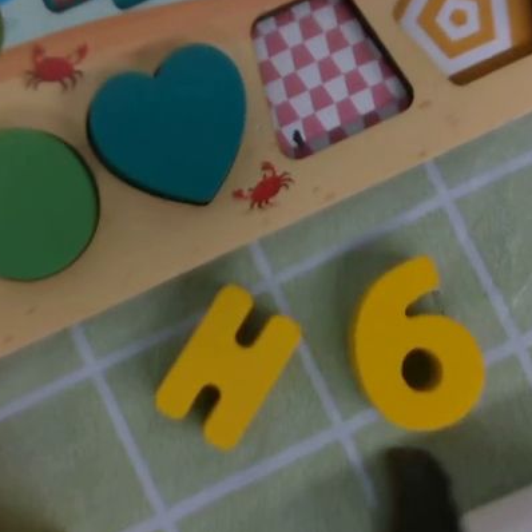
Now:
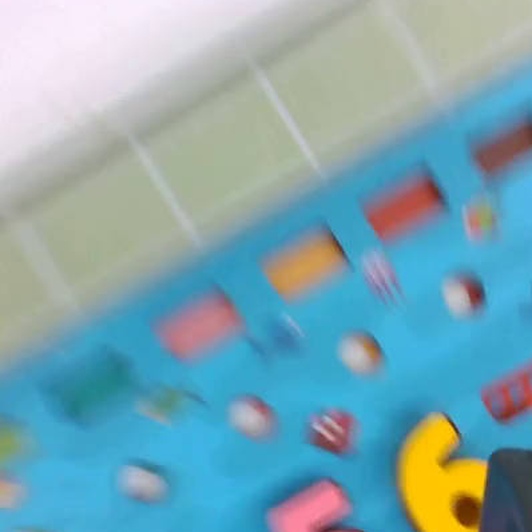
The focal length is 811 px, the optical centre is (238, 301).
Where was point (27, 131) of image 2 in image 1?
out of view
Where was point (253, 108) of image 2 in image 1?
out of view
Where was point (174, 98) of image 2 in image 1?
out of view
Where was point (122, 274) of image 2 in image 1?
out of view
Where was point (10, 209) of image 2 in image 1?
out of view
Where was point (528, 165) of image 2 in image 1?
out of view
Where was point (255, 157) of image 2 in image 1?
out of view
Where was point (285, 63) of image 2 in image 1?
out of view
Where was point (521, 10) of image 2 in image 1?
out of view
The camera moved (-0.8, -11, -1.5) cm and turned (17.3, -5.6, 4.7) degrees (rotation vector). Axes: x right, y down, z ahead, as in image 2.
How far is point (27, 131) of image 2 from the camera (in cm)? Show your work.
Match in image 1: out of view, so can't triangulate
Depth ≈ 27.7 cm
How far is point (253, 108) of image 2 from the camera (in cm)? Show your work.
Match in image 1: out of view, so can't triangulate
Depth ≈ 27.3 cm
